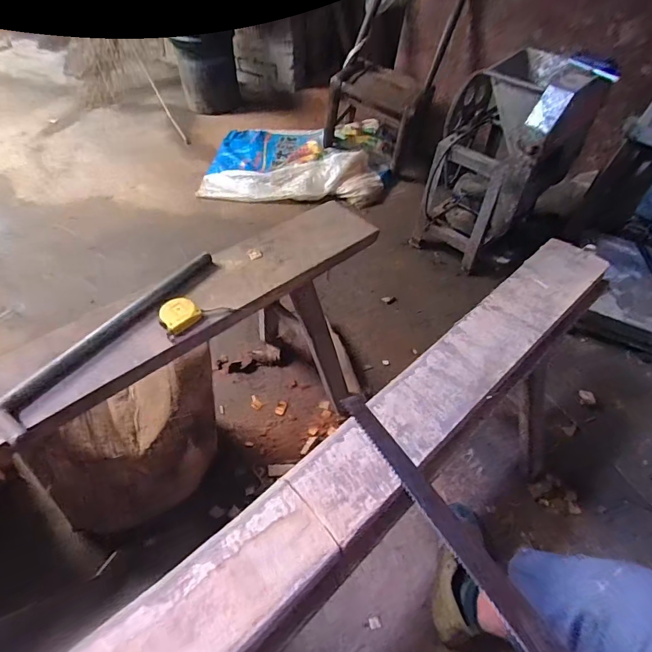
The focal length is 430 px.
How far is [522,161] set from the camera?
117.2 centimetres

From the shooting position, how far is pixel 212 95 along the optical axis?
2192mm

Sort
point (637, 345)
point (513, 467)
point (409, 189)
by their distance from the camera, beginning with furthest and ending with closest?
1. point (409, 189)
2. point (637, 345)
3. point (513, 467)

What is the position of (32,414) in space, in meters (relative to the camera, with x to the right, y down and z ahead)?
(-0.396, 0.119, 0.585)

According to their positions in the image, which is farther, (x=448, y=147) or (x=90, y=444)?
(x=448, y=147)

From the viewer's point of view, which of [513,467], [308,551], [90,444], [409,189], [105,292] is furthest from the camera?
[409,189]

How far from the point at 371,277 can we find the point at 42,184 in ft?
4.973

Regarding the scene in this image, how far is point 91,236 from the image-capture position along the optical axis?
1.678 metres

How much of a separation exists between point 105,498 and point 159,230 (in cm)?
111.9

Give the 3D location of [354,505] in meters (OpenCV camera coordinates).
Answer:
(0.033, 0.202, 0.487)

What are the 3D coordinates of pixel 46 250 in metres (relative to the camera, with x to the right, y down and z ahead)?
(-1.014, -0.273, 1.575)

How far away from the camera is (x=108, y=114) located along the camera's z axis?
221.9cm

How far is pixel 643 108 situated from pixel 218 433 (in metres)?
1.691

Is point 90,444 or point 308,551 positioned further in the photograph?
point 90,444

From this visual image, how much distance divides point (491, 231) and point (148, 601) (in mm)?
1328

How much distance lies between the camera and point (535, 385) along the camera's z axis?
78.7 centimetres

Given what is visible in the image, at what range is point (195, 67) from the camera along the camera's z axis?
6.932 feet

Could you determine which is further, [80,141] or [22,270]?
[80,141]

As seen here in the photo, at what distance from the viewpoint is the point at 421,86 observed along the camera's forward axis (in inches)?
69.79

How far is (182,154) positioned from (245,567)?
6.539 ft

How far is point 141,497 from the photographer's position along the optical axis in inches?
33.81

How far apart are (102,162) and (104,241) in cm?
57.4

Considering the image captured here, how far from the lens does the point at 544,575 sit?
0.560m
